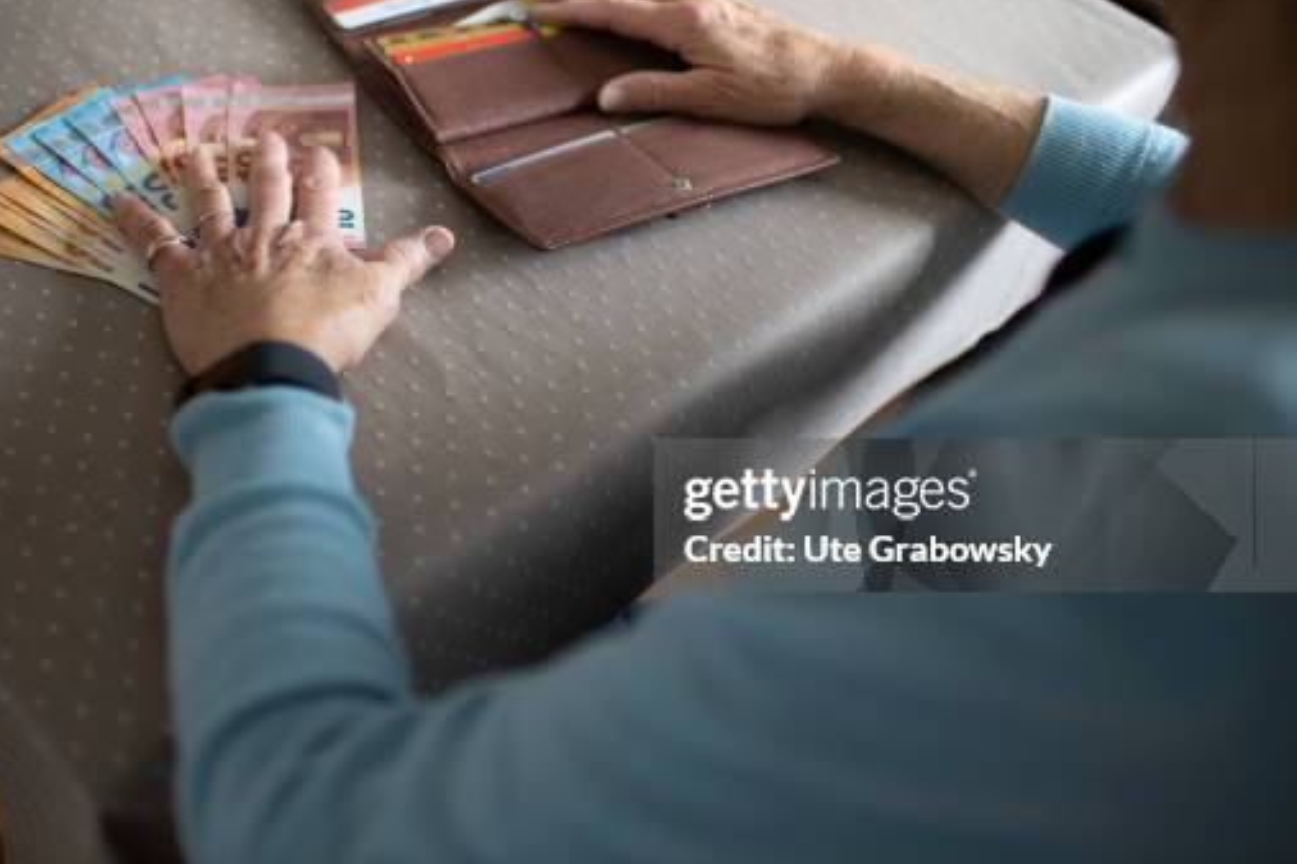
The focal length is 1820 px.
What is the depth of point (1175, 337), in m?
0.594
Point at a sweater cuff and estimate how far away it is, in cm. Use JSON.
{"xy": [262, 439], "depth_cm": 72.2}
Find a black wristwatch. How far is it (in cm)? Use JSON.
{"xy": [265, 373], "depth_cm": 75.8}
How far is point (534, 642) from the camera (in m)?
0.813
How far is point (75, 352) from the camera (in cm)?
81.4
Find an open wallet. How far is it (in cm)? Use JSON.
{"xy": [526, 83], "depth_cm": 96.2}
